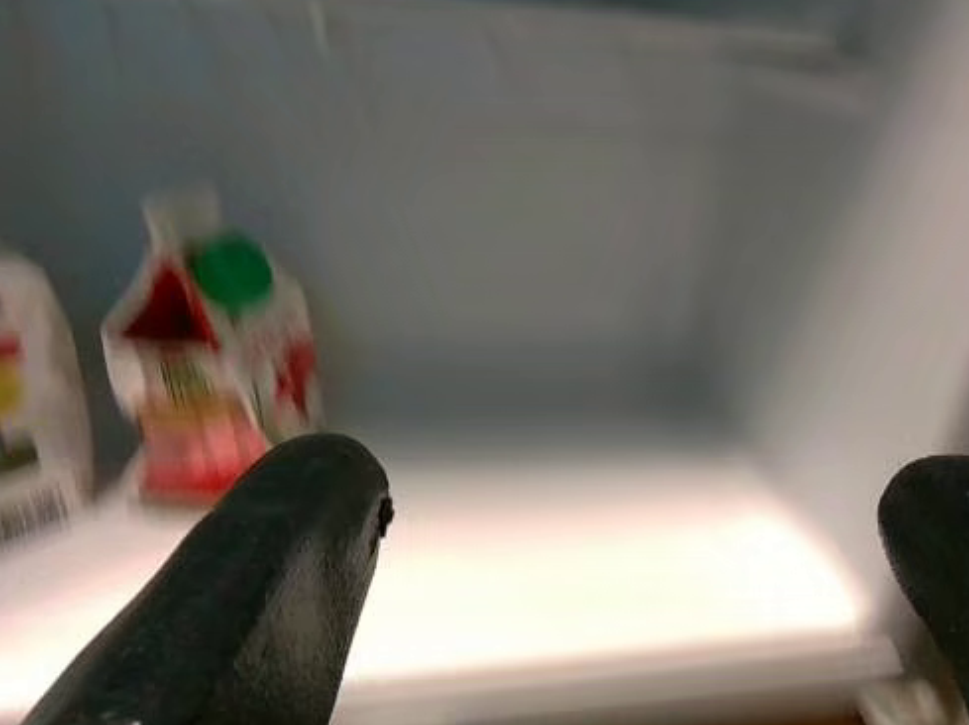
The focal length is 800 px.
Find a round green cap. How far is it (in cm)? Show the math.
Position in the image: (232, 272)
Edge pixels: (213, 240), (251, 303)
Apparent span = sqrt((251 - 213)**2 + (303 - 240)**2) = 74 px
Physical span ~ 2.6 cm
Depth = focal length * physical span / apparent span = 800 * 2.6 / 74 = 28.1 cm
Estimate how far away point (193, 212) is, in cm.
29.2
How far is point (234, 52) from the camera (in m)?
0.320
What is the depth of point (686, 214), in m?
0.395
